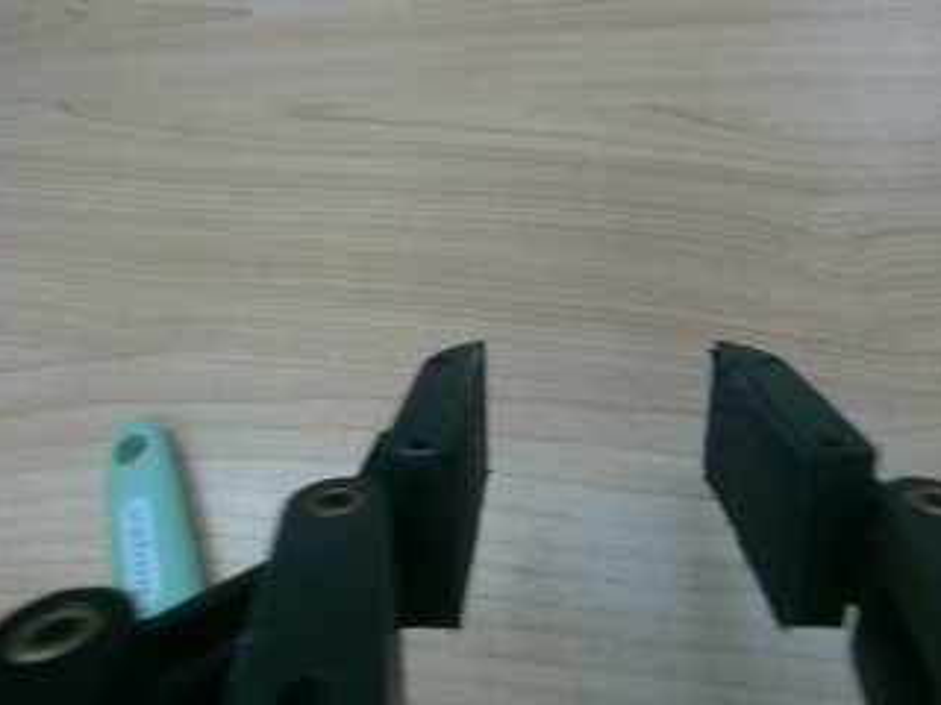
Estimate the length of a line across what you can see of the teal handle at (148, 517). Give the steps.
Actual size ≈ 1.6 cm
Endpoints: (109, 526), (186, 509)
Size in the image = √((186 - 109)² + (526 - 509)²) = 79 px
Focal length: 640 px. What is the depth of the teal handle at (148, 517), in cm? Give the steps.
Distance from the camera = focal length × actual size / size in the image = 640 × 1.6 / 79 = 13.0 cm
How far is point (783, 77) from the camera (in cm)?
19.0
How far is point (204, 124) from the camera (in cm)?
21.2
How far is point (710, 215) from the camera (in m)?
0.17
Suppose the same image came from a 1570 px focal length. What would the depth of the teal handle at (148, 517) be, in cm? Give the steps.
Distance from the camera = focal length × actual size / size in the image = 1570 × 1.6 / 79 = 31.8 cm
